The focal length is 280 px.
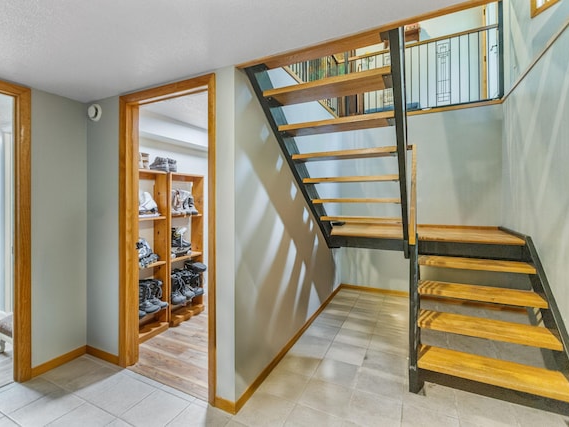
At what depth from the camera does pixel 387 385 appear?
2126 millimetres

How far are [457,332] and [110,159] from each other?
9.50 ft

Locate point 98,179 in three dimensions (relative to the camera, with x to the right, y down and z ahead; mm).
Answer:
(-1596, -291, 2349)

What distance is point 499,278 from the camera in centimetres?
366

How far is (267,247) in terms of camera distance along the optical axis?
2.21m

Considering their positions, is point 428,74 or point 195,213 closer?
point 195,213

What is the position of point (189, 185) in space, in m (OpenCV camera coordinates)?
(-1.25, -0.37, 3.65)

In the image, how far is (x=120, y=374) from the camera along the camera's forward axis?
2164 millimetres

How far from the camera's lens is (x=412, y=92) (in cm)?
460

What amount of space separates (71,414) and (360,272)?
3764 millimetres

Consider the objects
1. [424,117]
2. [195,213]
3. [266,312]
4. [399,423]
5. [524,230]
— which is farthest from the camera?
[424,117]

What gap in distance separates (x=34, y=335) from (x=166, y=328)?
1158 millimetres

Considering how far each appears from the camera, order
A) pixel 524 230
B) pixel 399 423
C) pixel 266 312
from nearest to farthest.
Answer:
pixel 399 423, pixel 266 312, pixel 524 230

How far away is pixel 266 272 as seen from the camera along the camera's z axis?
2199 millimetres

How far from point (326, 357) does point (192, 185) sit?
2525 millimetres

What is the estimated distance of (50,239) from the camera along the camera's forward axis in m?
2.17

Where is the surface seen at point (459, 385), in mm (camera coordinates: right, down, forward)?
(1075, 1063, 1819)

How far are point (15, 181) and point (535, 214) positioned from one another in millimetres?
3968

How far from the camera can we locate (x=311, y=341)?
279cm

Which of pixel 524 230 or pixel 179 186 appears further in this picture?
pixel 179 186

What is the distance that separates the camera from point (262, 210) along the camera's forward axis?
2127 mm

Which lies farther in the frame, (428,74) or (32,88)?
(428,74)

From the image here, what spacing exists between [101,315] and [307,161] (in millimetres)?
2234
